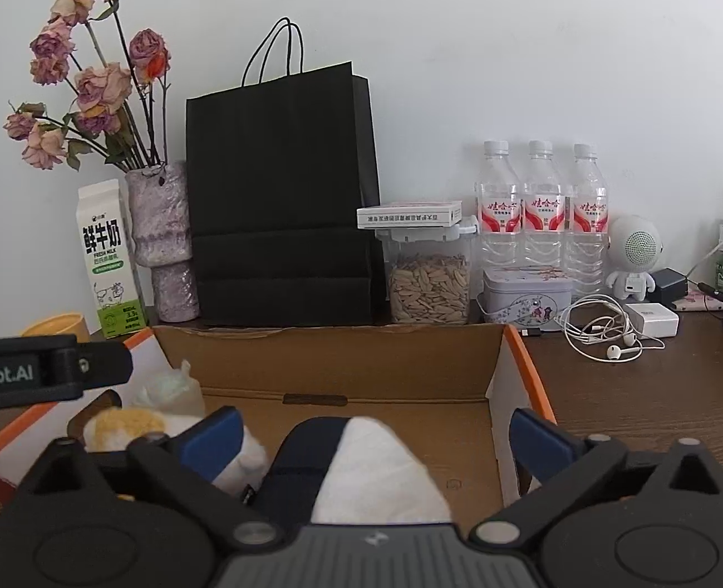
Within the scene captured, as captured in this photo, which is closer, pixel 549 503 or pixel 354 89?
pixel 549 503

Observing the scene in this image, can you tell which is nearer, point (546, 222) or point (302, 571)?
point (302, 571)

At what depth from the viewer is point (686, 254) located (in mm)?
502

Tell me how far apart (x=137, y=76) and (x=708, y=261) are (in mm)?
870

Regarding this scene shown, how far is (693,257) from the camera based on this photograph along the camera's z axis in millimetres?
500

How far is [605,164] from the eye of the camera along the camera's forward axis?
1.645 feet

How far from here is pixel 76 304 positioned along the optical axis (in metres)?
0.786

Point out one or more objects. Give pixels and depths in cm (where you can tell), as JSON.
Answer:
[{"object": "white tissue pack", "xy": [378, 469]}, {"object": "seed jar", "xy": [427, 282], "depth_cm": 48.7}, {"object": "box", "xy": [333, 363], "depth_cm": 34.2}, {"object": "tin", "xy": [524, 293], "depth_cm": 45.1}, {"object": "plush", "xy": [122, 427], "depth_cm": 22.1}]

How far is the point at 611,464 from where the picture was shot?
69 millimetres

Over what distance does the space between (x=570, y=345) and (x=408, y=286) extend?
0.202 meters

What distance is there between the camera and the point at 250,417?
0.336m

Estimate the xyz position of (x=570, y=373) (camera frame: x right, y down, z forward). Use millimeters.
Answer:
(201, 75, 359)

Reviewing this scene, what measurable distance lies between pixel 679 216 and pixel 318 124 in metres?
0.544

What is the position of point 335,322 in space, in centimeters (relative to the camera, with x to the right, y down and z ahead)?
(-3.3, 3.6, 53.2)

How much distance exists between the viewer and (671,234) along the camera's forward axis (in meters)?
0.501

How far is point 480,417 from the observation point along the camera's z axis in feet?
1.007

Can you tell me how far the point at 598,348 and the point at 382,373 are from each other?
0.249 meters

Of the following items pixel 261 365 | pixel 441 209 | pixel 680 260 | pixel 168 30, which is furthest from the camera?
pixel 168 30
